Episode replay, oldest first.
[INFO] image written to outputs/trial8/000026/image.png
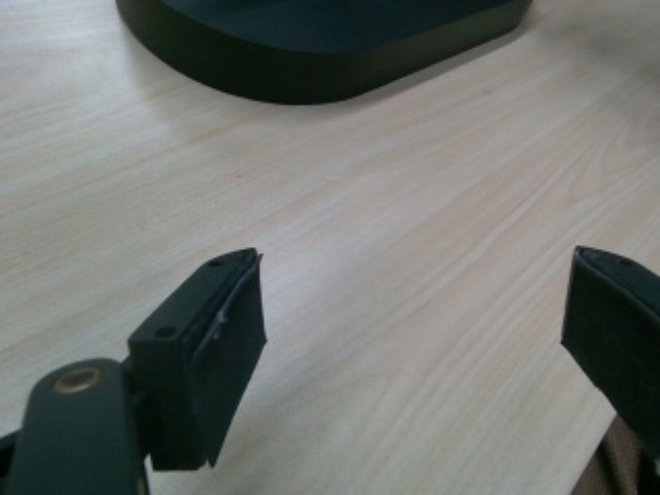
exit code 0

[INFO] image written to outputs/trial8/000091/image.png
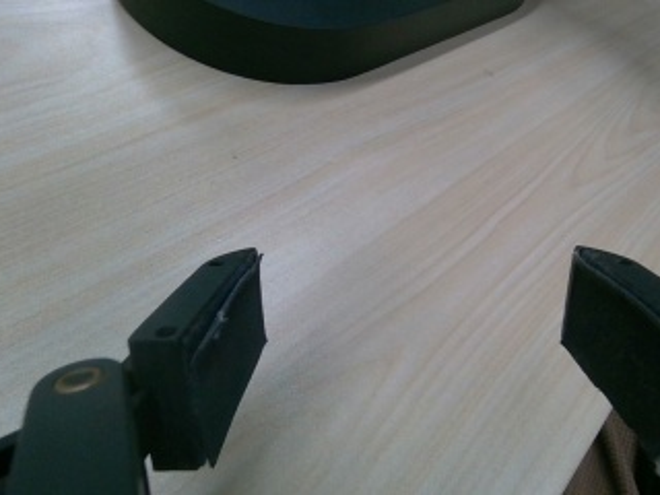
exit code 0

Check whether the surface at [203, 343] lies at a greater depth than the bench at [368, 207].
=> no
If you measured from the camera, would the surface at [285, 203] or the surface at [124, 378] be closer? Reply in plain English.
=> Between the surface at [285, 203] and the surface at [124, 378], the lens is nearest to the surface at [124, 378].
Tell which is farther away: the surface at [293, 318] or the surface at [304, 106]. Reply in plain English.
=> Of the surface at [293, 318] and the surface at [304, 106], the one with the larger depth is the surface at [304, 106].
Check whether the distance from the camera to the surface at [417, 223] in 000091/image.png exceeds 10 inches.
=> no
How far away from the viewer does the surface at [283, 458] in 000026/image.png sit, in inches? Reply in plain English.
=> From the lens, the surface at [283, 458] in 000026/image.png is about 5.2 inches away.
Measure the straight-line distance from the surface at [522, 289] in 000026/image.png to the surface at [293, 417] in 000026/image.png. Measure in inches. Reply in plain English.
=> Straight-line distance, the surface at [522, 289] in 000026/image.png to the surface at [293, 417] in 000026/image.png: 4.3 inches.
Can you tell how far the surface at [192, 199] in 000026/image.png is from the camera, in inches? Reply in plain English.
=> The distance from the camera to the surface at [192, 199] in 000026/image.png is 6.8 inches.
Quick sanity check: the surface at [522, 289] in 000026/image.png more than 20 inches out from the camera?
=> no
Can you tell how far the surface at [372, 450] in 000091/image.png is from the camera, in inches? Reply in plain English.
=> In camera coordinates, the surface at [372, 450] in 000091/image.png has a depth of 5.3 inches.
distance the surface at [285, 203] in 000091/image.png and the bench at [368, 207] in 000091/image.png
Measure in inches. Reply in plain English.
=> The distance separating the surface at [285, 203] in 000091/image.png and the bench at [368, 207] in 000091/image.png is roughly 1.3 inches.
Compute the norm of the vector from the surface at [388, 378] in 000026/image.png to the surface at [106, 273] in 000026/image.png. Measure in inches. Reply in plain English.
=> The Euclidean distance from the surface at [388, 378] in 000026/image.png to the surface at [106, 273] in 000026/image.png measures 3.9 inches.
